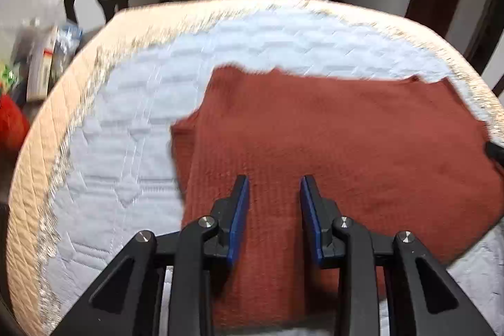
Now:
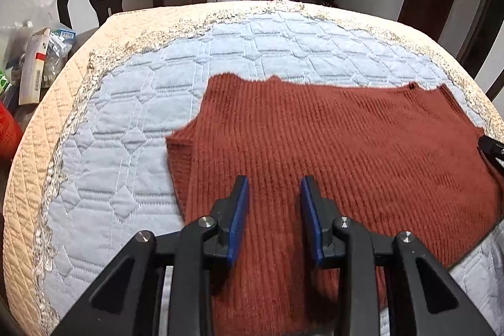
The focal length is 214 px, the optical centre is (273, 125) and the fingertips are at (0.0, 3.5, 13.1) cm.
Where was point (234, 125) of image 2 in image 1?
[237, 114]
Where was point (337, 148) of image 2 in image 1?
[337, 136]
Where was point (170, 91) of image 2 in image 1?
[176, 83]
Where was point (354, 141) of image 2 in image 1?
[354, 131]
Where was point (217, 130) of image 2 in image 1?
[220, 119]
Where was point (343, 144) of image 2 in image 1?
[343, 133]
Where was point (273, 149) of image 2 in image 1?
[274, 136]
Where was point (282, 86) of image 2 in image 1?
[285, 76]
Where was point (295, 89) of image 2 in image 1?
[298, 79]
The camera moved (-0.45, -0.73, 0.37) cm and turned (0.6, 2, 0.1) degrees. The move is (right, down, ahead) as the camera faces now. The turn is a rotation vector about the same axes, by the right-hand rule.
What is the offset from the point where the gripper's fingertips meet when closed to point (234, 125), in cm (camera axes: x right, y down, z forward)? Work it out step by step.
In image 1: (237, 114)
Lens distortion: small
With the camera's turn undone = (237, 114) rotated by (-0.6, -2, -0.1) degrees = (229, 116)
Parallax in y = 116 - 125 = -9 px, too small to triangulate
Depth by eye ≈ 16.0 cm
Right of the camera = (x - centre x) · depth / focal length = (234 - 273) · 16.0 / 214 = -2.9 cm
Down from the camera = (y - centre y) · depth / focal length = (125 - 125) · 16.0 / 214 = 0.0 cm
From the fingertips = (right, down, depth) - fingertips = (-2.9, 0.0, 16.0) - (0.0, 3.5, 13.1) = (-2.9, -3.5, 2.9) cm
If I closed now, would that point be between the fingertips? no
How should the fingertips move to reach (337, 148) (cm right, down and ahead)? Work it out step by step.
In image 1: (337, 136)
Lens distortion: small
With the camera's turn undone = (337, 136) rotated by (-0.6, -2, -0.1) degrees = (329, 138)
Parallax in y = 138 - 148 = -10 px
Pixels from centre = 138 - 125 = 13 px
Depth = (focal length · move down - pixels from centre · move ahead) / parallax = (214 · (-0.73) - 13 · 0.37) / (-10) = (-156.22 - 4.81) / (-10) = -161.03 / (-10) = 16.1 cm
Right of the camera ≈ 5.0 cm
Down from the camera ≈ 1.8 cm
From the fingertips = (right, down, depth) - fingertips = (5.0, 1.8, 16.1) - (0.0, 3.5, 13.1) = (5.0, -1.7, 3.0) cm
If I closed now, would that point be between the fingertips? no
